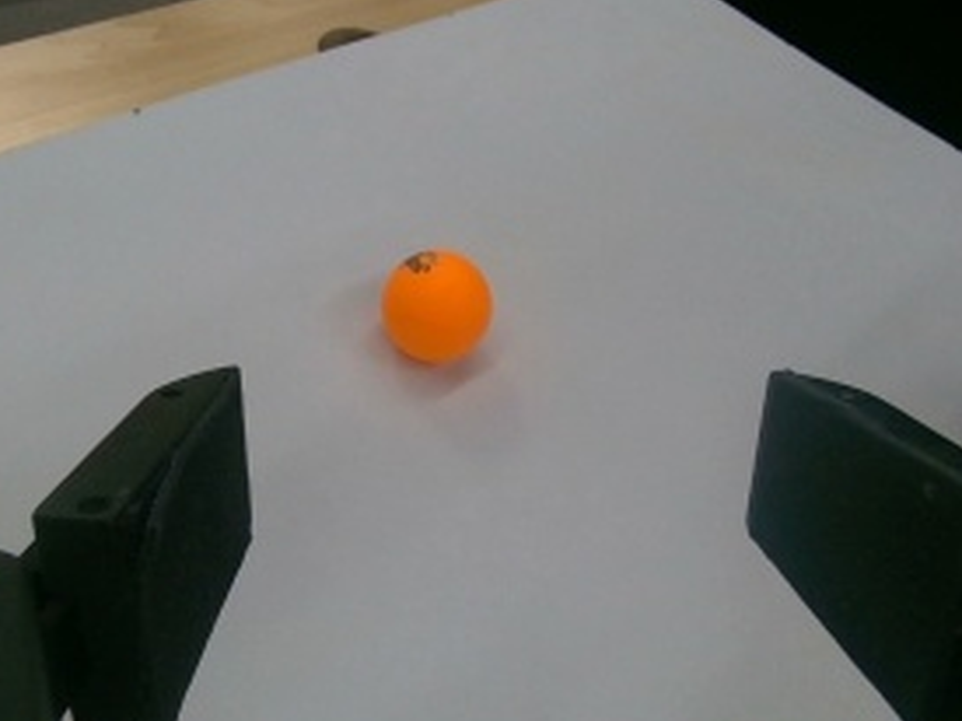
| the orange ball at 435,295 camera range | 262 millimeters. |
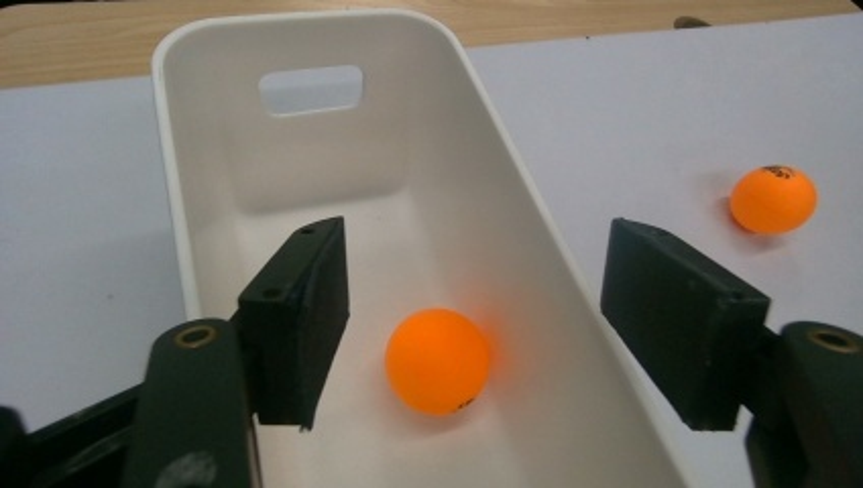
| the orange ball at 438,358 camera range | 170 millimeters. |
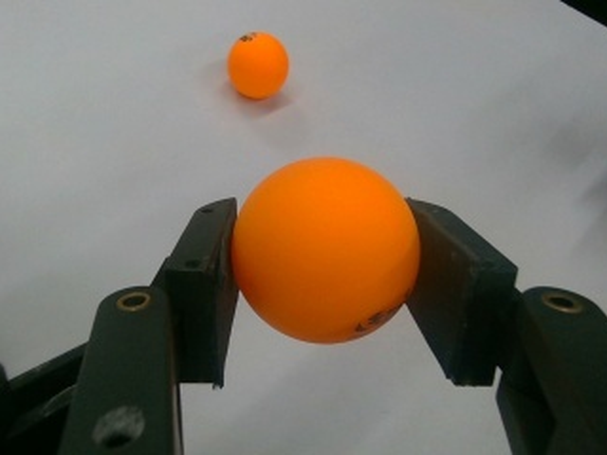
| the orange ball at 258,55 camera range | 252 millimeters. |
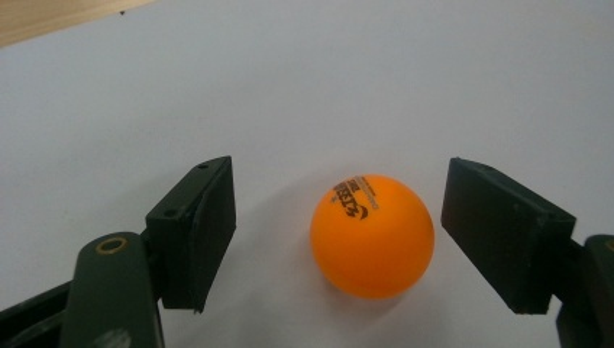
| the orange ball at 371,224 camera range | 89 millimeters. |
